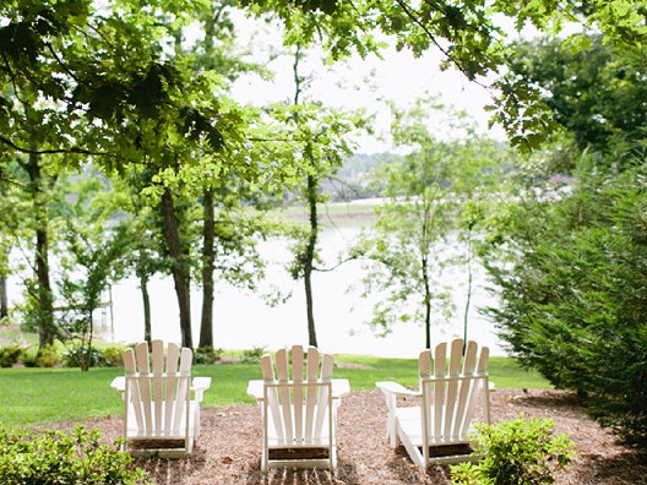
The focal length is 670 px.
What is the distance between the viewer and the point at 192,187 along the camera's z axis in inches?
242

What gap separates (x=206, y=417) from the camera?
24.7 ft

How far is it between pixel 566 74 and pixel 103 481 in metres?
15.5

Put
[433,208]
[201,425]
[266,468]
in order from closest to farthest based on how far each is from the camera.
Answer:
[266,468] → [201,425] → [433,208]

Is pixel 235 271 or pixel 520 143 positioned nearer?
pixel 520 143

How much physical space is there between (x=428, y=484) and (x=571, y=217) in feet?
19.0

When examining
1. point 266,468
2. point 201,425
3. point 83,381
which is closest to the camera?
point 266,468

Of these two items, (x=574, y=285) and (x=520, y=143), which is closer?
(x=520, y=143)

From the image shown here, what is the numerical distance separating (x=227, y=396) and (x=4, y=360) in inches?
335

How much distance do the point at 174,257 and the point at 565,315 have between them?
12504mm

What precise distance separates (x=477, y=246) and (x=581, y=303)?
11.6 m

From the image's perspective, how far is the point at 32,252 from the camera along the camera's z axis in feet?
59.6

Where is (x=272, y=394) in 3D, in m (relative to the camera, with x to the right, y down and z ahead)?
(-0.43, 1.27, 5.56)

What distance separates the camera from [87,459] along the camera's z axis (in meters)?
3.88

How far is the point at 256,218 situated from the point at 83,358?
7.55m

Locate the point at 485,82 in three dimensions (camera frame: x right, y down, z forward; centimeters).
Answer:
(93, -92, 394)

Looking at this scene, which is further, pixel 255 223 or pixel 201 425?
pixel 255 223

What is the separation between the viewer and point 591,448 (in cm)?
582

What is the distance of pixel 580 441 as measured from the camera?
6106 mm

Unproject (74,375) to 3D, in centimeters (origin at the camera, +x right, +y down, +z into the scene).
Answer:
(-445, 237, 1174)

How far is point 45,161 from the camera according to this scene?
6133 mm

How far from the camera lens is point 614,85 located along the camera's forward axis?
12129 mm

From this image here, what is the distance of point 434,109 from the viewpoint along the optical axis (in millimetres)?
19003
